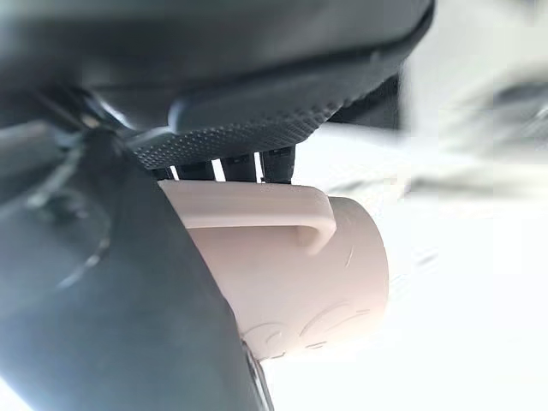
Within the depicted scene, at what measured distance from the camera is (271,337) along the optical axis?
0.091m

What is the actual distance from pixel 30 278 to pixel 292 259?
7.0 cm

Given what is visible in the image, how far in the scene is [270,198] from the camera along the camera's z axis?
0.279ft

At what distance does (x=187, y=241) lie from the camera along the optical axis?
6.3 centimetres

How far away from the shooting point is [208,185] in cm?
8.2

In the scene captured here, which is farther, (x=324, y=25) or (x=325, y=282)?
(x=325, y=282)

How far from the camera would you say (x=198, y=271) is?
0.064m

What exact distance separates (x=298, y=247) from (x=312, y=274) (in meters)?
0.011

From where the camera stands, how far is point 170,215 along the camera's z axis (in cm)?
6.0

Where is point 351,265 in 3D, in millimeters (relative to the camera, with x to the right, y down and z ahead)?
(31, 21, 104)

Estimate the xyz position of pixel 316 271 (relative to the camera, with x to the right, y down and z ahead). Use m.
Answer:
(0.016, 0.021, 0.097)

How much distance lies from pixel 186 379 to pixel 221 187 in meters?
0.052

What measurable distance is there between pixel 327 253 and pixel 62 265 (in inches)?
3.19

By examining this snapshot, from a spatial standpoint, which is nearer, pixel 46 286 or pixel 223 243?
pixel 46 286

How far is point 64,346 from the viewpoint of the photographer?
4.5cm

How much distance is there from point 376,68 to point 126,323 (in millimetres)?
76

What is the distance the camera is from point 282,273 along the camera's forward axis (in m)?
0.092

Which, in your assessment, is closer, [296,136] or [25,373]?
[25,373]

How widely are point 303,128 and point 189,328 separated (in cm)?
6.3

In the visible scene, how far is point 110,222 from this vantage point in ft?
0.151

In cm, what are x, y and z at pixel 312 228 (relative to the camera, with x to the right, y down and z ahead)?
(1.4, 0.5, 9.2)
